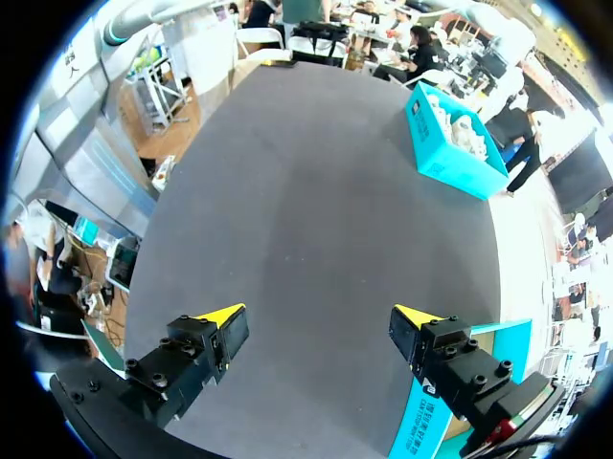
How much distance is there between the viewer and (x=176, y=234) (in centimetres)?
35.3

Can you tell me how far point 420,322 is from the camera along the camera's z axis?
0.269 ft

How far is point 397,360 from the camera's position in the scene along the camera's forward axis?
327mm

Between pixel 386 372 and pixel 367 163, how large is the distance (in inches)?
19.15

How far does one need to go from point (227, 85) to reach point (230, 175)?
0.798 m

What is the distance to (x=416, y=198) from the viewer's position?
46.8cm

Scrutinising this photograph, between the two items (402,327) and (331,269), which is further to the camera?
(331,269)

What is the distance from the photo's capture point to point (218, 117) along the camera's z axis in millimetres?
486

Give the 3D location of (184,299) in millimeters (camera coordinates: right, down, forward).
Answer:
(-263, 125, 312)

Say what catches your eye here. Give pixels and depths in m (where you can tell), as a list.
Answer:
- bare mat (316,211): 0.414 m
- shoebox (455,143)

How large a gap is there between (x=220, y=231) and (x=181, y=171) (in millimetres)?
220

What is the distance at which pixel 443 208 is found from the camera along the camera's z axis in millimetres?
473

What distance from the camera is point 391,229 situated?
0.426m

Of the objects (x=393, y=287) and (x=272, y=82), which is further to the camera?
(x=272, y=82)

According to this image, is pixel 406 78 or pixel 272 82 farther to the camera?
pixel 406 78

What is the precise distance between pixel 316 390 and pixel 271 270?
0.248 m

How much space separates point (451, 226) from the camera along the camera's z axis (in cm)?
45.8

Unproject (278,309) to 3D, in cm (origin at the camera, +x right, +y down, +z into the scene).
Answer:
(-7.4, 13.2, 33.8)
